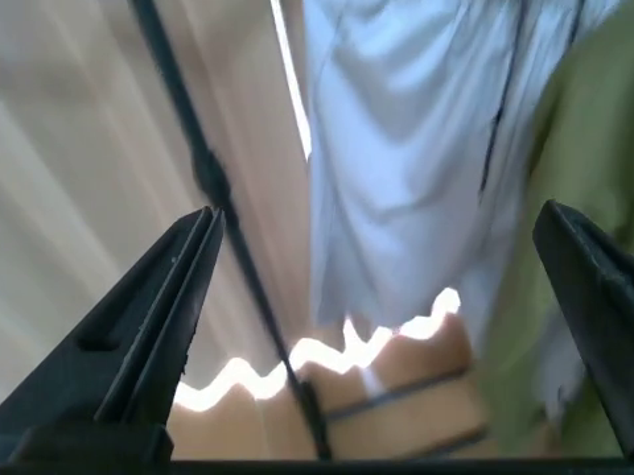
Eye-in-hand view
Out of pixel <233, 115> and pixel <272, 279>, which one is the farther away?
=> pixel <272, 279>
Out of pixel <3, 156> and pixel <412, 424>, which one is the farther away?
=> pixel <412, 424>
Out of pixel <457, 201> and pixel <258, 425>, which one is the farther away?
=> pixel <258, 425>
